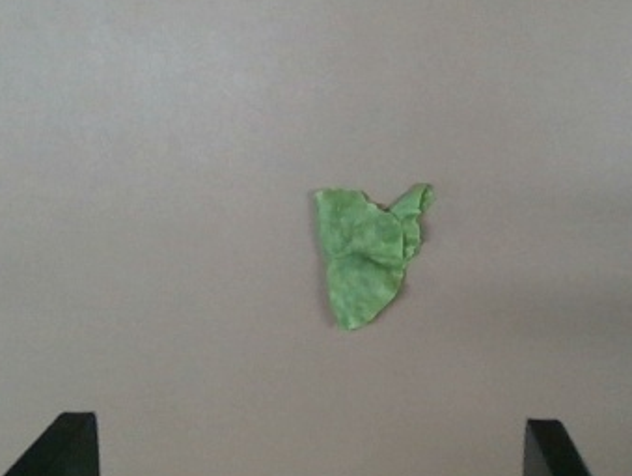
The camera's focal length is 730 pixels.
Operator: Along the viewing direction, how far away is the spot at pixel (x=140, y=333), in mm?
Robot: 641 millimetres
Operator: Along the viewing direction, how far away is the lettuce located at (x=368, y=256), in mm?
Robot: 605 millimetres
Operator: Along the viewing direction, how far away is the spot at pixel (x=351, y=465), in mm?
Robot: 641 millimetres
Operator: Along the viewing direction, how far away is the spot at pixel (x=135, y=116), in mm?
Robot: 615 millimetres
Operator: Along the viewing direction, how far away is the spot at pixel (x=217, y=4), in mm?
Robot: 596 millimetres
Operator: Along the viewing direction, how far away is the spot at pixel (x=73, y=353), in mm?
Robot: 649 millimetres
